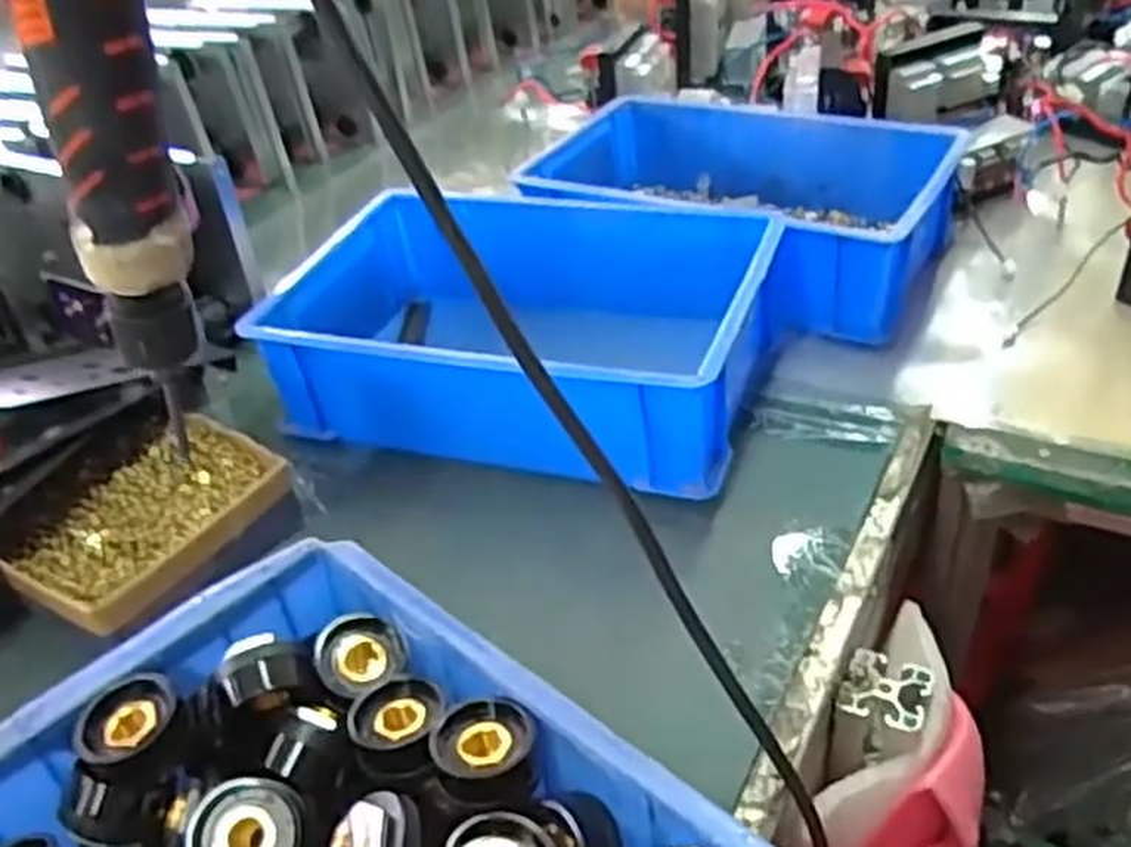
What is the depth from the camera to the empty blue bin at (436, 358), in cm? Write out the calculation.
Opposite edges: (252, 310), (747, 389)
Real size across the line of sight ~ 32.3 cm
Size in the image = sqrt((747 - 252)**2 + (389 - 310)**2) = 501 px
Focal length ~ 1010 px
Distance from the camera = focal length * real size / size in the image = 1010 * 32.3 / 501 = 65.1 cm
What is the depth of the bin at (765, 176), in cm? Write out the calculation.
Opposite edges: (511, 181), (951, 231)
Real size across the line of sight ~ 34.1 cm
Size in the image = sqrt((951 - 511)**2 + (231 - 181)**2) = 443 px
Distance from the camera = focal length * real size / size in the image = 1010 * 34.1 / 443 = 77.7 cm
